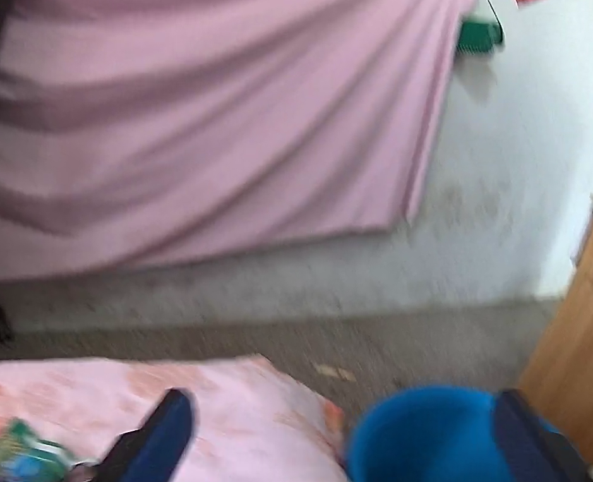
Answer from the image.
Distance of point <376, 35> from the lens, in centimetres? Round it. Approx. 95 cm.
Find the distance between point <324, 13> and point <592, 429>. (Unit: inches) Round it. Approx. 46 in.
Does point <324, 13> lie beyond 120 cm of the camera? No.
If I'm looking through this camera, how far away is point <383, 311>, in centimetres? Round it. Approx. 147 cm.
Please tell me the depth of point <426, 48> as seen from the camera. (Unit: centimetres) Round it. Approx. 101 cm.
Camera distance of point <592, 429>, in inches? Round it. Approx. 22 in.
